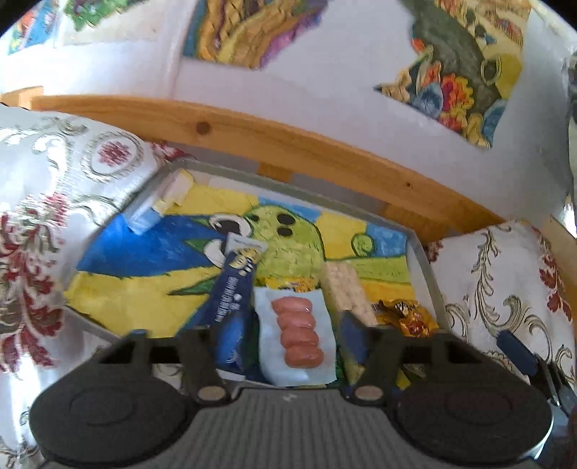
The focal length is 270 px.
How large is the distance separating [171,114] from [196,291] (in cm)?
23.4

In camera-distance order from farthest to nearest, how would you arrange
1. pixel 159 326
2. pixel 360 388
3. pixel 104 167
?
1. pixel 104 167
2. pixel 159 326
3. pixel 360 388

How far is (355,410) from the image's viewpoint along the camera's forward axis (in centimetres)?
5.3

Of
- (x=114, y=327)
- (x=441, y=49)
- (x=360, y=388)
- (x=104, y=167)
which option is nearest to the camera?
(x=360, y=388)

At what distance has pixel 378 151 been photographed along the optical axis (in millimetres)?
385

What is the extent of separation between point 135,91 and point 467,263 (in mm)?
553

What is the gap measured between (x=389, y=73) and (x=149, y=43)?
0.371 m

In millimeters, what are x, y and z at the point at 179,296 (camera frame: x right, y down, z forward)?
(-101, 42, 226)

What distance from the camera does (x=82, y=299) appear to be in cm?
15.6

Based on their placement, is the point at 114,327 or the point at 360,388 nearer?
the point at 360,388

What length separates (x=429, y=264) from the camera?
0.322 meters

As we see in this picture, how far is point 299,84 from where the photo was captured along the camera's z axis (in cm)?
33.2

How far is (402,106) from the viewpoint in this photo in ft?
1.118

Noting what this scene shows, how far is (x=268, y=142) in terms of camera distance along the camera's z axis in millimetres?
320

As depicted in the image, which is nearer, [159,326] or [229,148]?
[159,326]

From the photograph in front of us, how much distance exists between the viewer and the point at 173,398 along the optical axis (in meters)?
0.054

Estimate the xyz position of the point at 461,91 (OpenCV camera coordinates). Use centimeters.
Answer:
(27.7, -25.8, 31.2)

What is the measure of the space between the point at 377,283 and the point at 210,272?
0.196 metres

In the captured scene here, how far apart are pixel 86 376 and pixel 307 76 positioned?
1.318 ft

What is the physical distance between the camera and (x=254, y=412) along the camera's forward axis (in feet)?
0.173

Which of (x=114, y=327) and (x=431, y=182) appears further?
(x=431, y=182)

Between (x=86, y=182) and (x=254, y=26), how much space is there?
11.86 inches

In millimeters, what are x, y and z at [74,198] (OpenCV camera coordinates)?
(-212, -51, 193)
